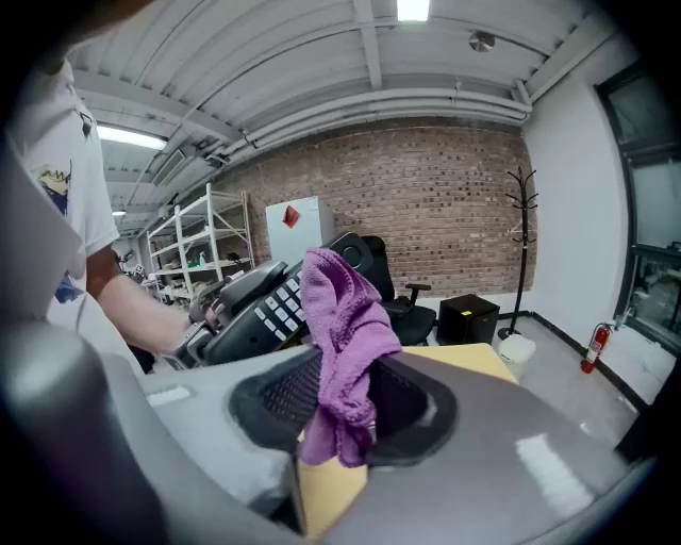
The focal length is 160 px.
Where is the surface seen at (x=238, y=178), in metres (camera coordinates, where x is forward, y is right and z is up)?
(2.048, -1.664, 1.449)

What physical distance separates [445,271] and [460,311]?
662 mm

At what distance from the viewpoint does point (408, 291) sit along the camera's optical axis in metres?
1.862

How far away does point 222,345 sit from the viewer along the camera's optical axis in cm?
11.0

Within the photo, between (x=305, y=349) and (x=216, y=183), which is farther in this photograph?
(x=216, y=183)

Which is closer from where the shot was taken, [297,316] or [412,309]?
[297,316]

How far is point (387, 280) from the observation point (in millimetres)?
1545

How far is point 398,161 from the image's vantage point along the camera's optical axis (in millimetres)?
1556

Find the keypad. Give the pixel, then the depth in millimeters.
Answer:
(280, 300), 132 millimeters

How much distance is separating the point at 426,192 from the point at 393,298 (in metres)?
1.227

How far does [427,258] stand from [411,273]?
254 millimetres

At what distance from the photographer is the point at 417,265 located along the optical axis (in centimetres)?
177.1

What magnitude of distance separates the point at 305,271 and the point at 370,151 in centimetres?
206.1

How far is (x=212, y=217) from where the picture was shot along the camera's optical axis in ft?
4.982

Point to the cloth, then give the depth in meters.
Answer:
(342, 330), 0.095 meters

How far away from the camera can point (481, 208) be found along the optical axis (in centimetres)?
143.8

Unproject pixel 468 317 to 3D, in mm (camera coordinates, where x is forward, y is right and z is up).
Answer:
(1068, 992, -380)

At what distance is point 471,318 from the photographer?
3.496ft
